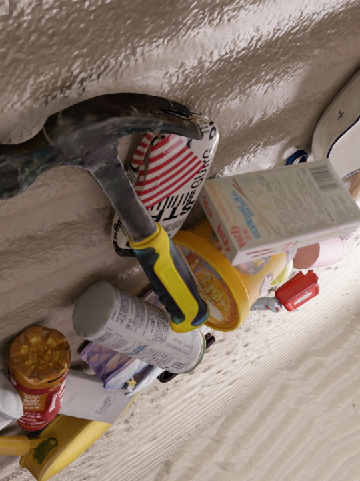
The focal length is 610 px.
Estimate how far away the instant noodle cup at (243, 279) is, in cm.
65.5
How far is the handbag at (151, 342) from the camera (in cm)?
76.4
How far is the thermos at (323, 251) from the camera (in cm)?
103.9
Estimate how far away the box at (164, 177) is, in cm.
49.6
